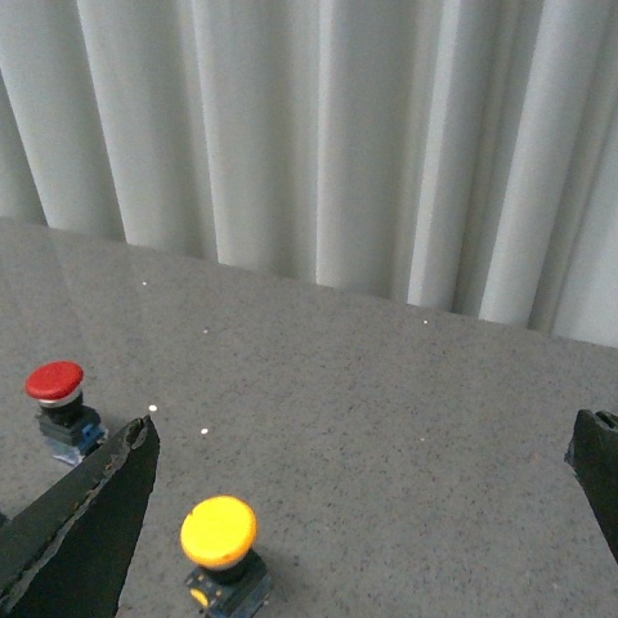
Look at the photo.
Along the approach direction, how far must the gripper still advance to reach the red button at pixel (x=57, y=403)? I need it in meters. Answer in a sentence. The forward offset of the red button at pixel (x=57, y=403) from the gripper's fingertips along the tool axis is 0.201 meters.
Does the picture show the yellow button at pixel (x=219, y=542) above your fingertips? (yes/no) No.
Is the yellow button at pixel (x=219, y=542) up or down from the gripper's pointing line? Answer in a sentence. In gripper coordinates, pointing straight at the yellow button at pixel (x=219, y=542) requires the gripper to move down.
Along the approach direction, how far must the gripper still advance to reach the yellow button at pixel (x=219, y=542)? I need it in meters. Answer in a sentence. The forward offset of the yellow button at pixel (x=219, y=542) from the gripper's fingertips along the tool axis is 0.089 meters.
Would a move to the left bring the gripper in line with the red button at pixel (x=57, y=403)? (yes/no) yes
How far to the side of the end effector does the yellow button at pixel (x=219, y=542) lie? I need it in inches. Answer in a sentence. With respect to the gripper tips, the lateral displacement of the yellow button at pixel (x=219, y=542) is 2.1 inches left.
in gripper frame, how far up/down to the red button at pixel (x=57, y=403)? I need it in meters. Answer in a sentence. In the gripper's own frame, the vertical correction needed to align with the red button at pixel (x=57, y=403) is 0.162 meters down.
